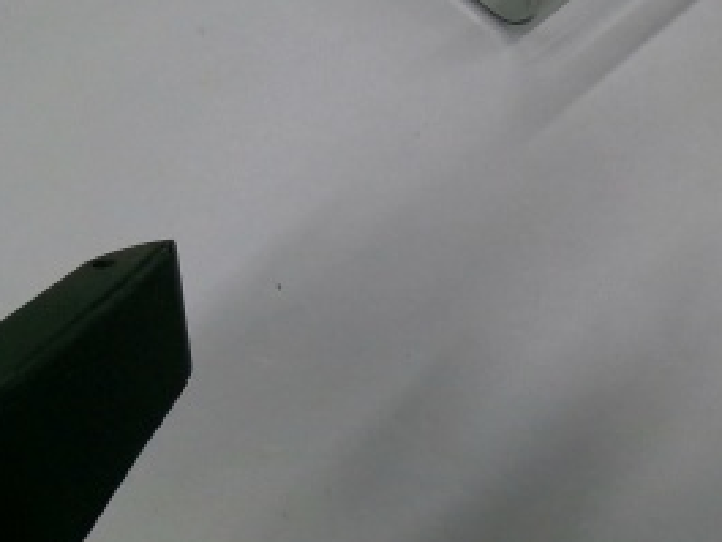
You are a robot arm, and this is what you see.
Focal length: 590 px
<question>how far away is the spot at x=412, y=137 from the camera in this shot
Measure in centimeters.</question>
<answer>I'd say 15.9 centimeters.</answer>
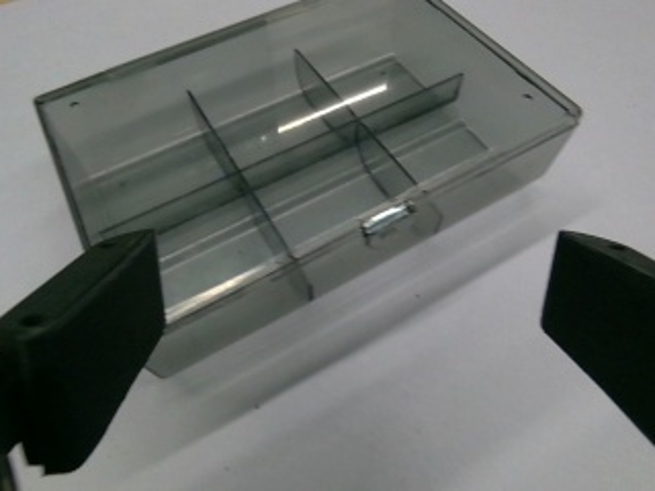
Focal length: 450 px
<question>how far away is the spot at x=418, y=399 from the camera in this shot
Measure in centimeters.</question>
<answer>I'd say 16.5 centimeters.</answer>
